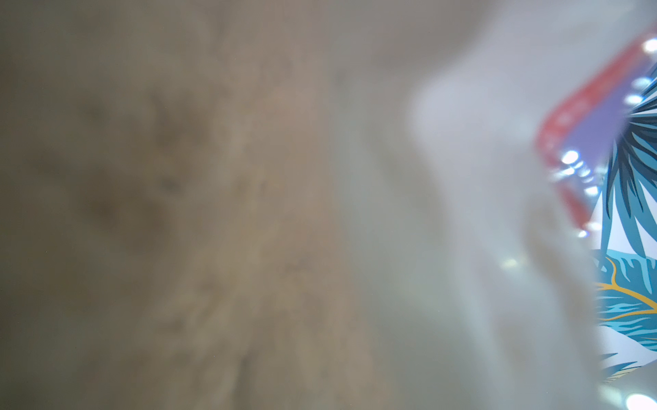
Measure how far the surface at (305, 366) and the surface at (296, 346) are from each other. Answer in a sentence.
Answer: The vector from the surface at (305, 366) to the surface at (296, 346) has a length of 0.7 inches.
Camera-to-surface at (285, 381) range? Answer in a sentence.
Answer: From the viewpoint of this photo, the surface at (285, 381) is 3.1 inches away.
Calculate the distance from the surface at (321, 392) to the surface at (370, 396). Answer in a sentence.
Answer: As the crow flies, the surface at (321, 392) to the surface at (370, 396) is 1.4 inches.
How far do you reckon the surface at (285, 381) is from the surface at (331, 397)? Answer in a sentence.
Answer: In the real scene, the surface at (285, 381) and the surface at (331, 397) are separated by 0.8 inches, point to point.
